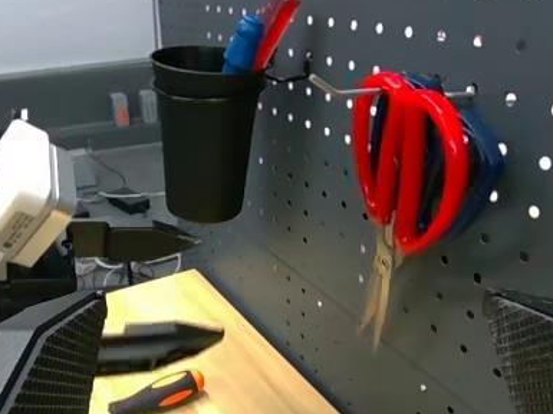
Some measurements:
1. So how far away from us is the screwdriver located at (155, 398) in this picture in cm? Round it.
Approximately 46cm.
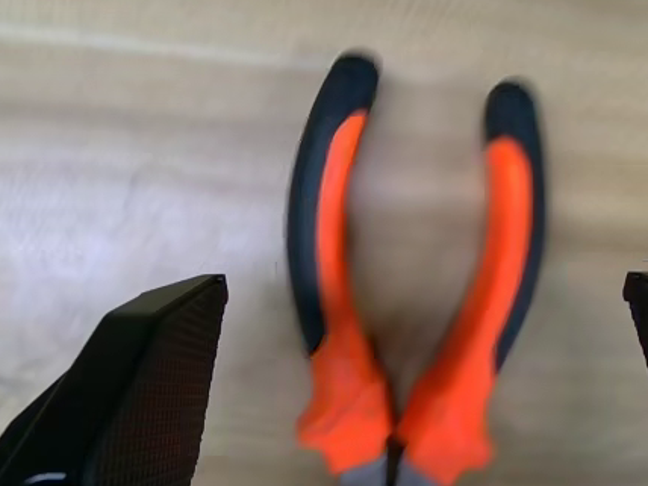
2. So how far away from us is the pliers located at (448, 408) in this picture in cm? Round it.
Approximately 13cm.
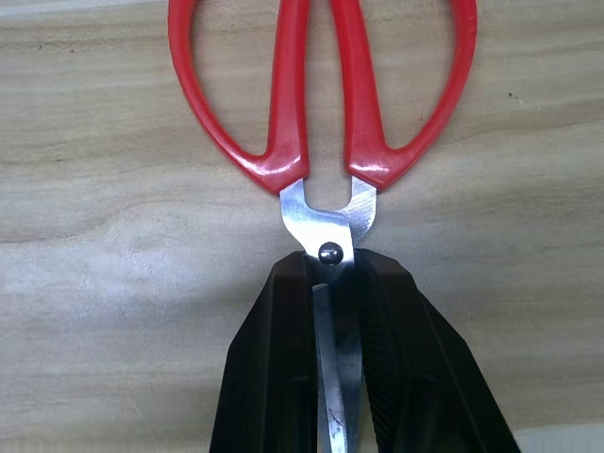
3. So how far away from us is the red-handled scissors located at (289, 113) in this picture in cm? Round it.
Approximately 10cm.
